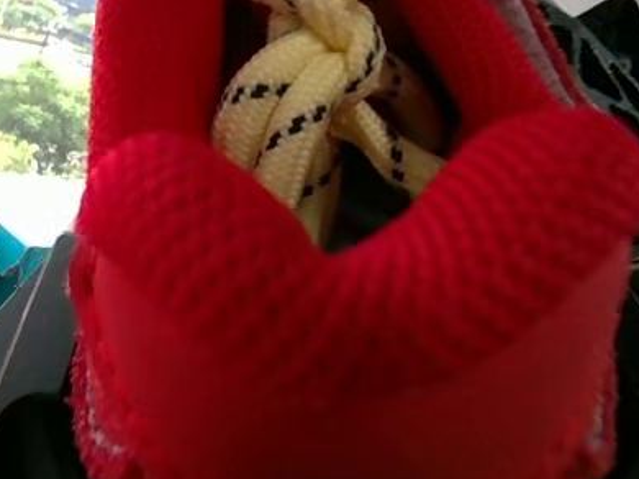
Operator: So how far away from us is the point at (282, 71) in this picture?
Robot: 6.0 cm
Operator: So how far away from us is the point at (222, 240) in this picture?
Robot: 5.3 cm
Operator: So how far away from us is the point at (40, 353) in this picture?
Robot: 6.4 cm
